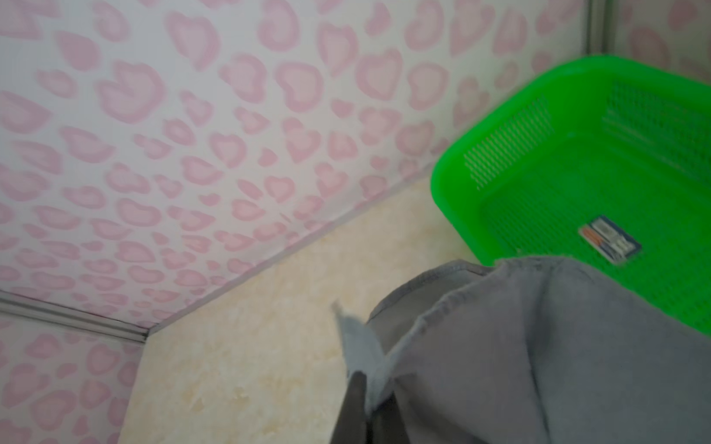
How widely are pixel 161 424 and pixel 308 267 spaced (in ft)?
1.420

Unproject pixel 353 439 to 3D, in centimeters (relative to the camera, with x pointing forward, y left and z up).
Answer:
(6.6, 0.0, -4.6)

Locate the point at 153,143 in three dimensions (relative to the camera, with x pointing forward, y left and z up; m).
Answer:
(0.468, 0.316, 0.115)

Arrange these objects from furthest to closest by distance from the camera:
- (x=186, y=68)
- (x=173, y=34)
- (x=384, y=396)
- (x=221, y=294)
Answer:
(x=221, y=294) > (x=186, y=68) > (x=173, y=34) > (x=384, y=396)

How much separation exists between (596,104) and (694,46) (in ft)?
0.321

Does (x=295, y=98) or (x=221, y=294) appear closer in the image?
(x=295, y=98)

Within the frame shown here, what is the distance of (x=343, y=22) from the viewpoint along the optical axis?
0.382m

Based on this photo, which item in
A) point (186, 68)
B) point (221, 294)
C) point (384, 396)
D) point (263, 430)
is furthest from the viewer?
point (221, 294)

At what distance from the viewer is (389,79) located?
1.448 ft

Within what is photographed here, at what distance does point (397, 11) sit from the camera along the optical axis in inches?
14.96

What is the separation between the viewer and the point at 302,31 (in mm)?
385

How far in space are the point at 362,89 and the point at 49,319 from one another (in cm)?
86.5

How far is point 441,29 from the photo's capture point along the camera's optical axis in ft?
1.314

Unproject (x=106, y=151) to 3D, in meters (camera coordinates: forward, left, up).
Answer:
(0.469, 0.388, 0.103)

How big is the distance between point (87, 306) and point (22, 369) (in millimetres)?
148

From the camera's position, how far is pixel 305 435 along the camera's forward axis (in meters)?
0.431

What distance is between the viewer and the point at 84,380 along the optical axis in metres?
0.726

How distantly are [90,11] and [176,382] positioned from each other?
25.22 inches

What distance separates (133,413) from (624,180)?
1019 millimetres

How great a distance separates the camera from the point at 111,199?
1.743 ft

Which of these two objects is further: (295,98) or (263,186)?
(263,186)

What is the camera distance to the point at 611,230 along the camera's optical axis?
33.5cm

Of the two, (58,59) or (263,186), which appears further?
(263,186)
